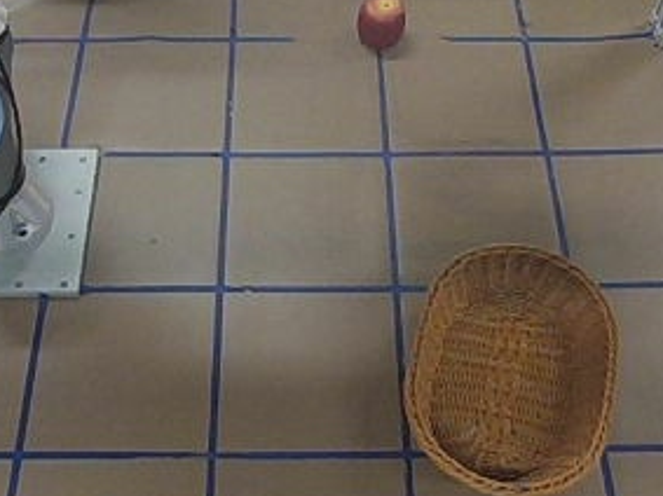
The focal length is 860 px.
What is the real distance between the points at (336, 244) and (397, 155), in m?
0.19
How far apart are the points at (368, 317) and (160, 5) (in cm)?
69.1
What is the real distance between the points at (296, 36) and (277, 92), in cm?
13.1
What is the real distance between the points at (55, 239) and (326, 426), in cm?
46.7
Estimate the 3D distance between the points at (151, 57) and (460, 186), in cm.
54.5
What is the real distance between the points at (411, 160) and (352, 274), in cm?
22.8
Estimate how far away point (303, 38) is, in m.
1.42
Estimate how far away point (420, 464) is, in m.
1.05
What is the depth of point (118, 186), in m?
1.27
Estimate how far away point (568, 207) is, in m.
1.25
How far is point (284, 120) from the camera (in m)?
1.33
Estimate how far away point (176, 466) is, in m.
1.06
